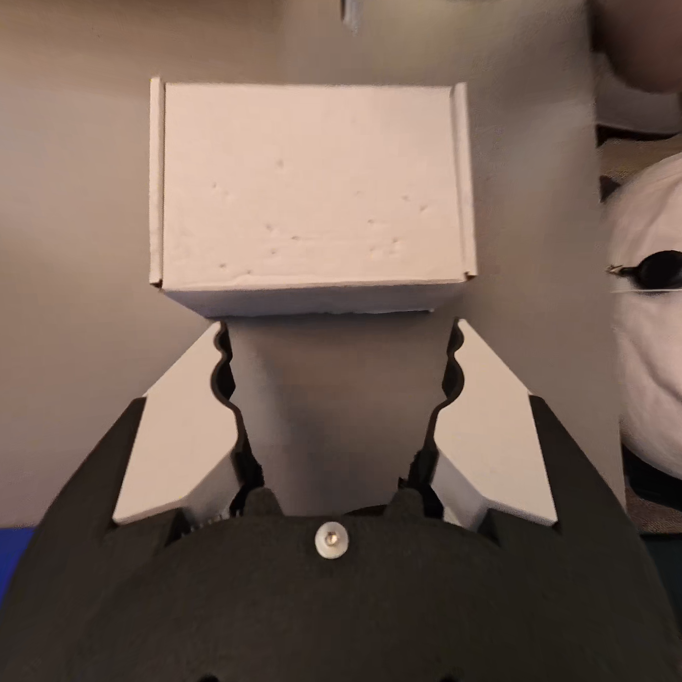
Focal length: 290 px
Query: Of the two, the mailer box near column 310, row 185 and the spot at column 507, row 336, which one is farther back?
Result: the spot at column 507, row 336
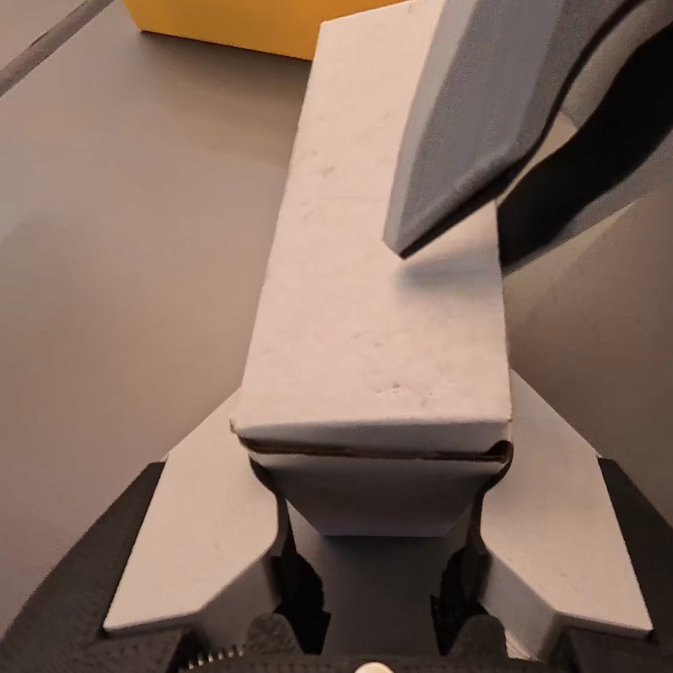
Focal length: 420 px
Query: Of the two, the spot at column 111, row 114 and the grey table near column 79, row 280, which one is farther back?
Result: the spot at column 111, row 114
